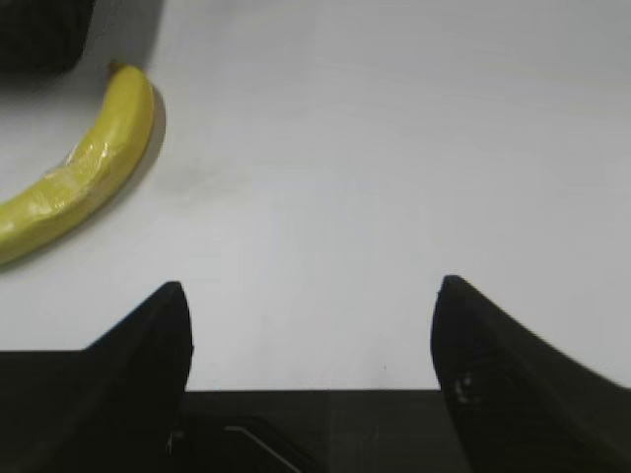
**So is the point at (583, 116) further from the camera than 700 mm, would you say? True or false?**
False

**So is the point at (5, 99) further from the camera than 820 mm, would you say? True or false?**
False

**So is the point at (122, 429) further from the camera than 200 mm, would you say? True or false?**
False

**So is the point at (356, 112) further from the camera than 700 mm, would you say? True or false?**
False

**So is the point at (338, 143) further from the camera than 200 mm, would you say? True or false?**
True

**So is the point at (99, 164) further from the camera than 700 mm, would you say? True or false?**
False

